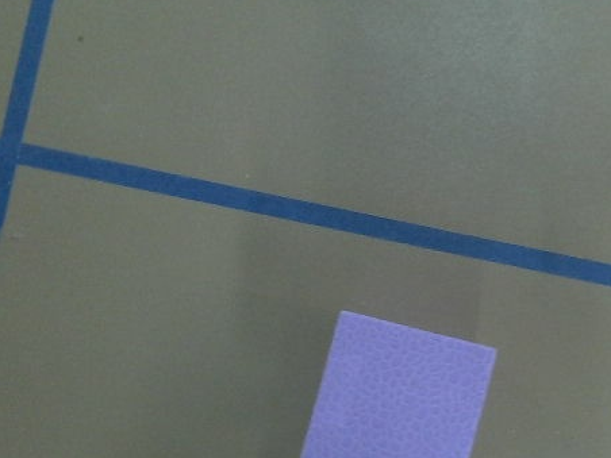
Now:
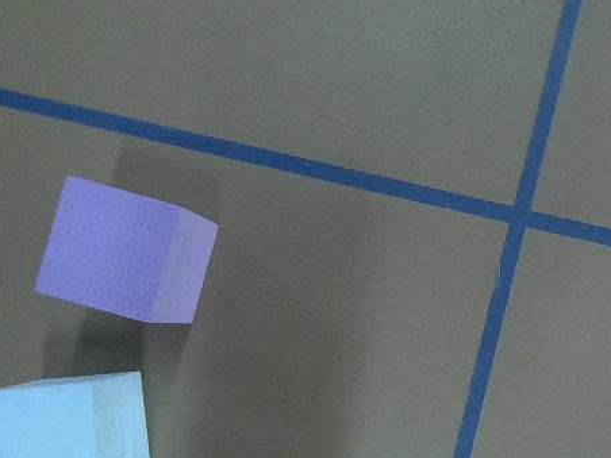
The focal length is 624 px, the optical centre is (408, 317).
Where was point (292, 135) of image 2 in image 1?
[564, 231]
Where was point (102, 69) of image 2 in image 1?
[321, 150]
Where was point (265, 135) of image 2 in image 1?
[530, 232]
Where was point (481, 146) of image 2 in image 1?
out of view
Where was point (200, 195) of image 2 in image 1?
[450, 308]
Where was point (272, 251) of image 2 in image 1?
[542, 378]
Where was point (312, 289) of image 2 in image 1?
[594, 425]
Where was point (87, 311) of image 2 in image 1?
out of view
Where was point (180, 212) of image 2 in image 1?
[493, 357]
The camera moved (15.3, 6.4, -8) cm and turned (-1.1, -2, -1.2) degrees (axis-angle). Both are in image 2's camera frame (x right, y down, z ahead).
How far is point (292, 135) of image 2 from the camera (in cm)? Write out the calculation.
In image 1: (564, 231)
Lens distortion: small
Without the rotation = (564, 231) rotated by (1.1, 2, 1.2) degrees = (590, 221)
Shift in x = 590 - 292 = 298 px
Pixels from centre = 590 - 408 = 182 px
Depth = (focal length * move right - pixels from centre * move ahead) / shift = (624 * 15.3 - 182 * (-8)) / 298 = (9547.2 - (-1456)) / 298 = 11003.2 / 298 = 36.9 cm
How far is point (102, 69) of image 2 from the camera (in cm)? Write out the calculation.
In image 1: (321, 150)
Lens distortion: small
Without the rotation = (321, 150) rotated by (1.1, 2, 1.2) degrees = (346, 136)
Shift in x = 346 - 102 = 244 px
Pixels from centre = 346 - 408 = -62 px
Depth = (focal length * move right - pixels from centre * move ahead) / shift = (624 * 15.3 - (-62) * (-8)) / 244 = (9547.2 - 496) / 244 = 9051.2 / 244 = 37.1 cm
